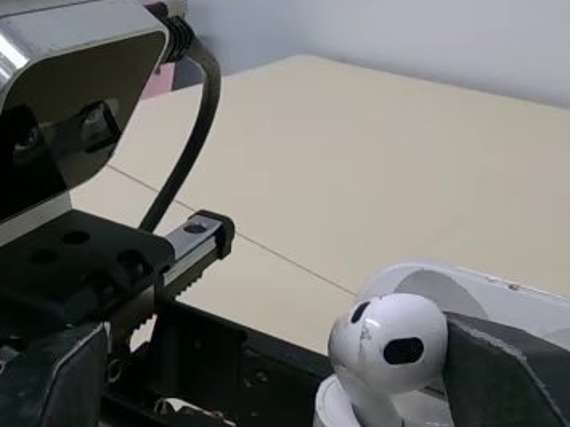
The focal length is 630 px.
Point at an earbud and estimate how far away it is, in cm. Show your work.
Pixel: (387, 347)
Opposite edges: (344, 386), (447, 335)
Size in pixels = √((447 - 344)² + (386 - 335)²) = 115 px
Real size ≈ 1.8 cm
Depth = focal length · real size / size in pixels = 630 · 1.8 / 115 = 9.9 cm
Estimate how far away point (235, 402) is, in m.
0.143
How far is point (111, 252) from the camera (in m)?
0.139
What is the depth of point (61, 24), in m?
0.099
